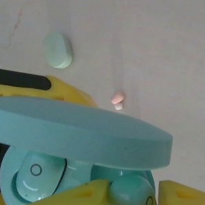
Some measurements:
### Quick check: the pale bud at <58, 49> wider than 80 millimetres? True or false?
false

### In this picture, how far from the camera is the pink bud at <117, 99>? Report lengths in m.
0.394 metres

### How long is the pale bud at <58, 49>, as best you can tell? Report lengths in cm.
6.0 centimetres

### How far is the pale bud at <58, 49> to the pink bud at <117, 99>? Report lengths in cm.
12.6 centimetres

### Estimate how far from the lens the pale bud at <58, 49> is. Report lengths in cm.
41.9 centimetres

